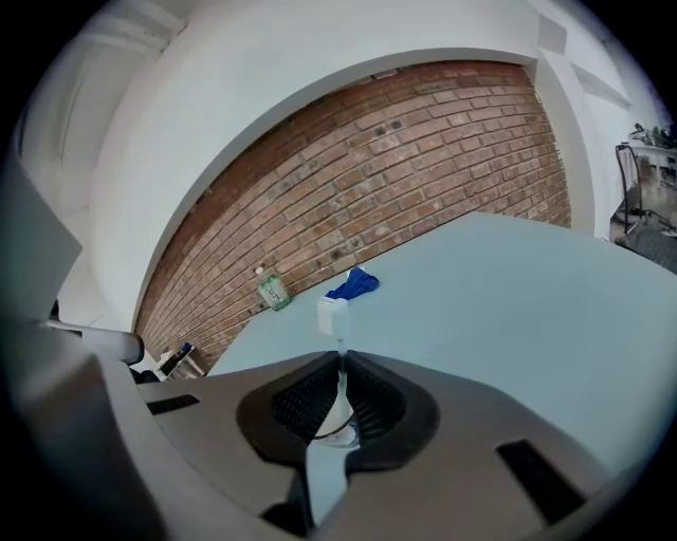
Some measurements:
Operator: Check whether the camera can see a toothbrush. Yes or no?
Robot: Yes.
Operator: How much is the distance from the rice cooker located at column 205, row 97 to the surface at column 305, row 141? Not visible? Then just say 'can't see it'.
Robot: can't see it
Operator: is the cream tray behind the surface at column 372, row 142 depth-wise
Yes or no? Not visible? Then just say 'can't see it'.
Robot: can't see it
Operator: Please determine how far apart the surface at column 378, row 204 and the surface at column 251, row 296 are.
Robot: Around 80.1 cm.
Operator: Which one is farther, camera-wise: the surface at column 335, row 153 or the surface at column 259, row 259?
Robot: The surface at column 259, row 259.
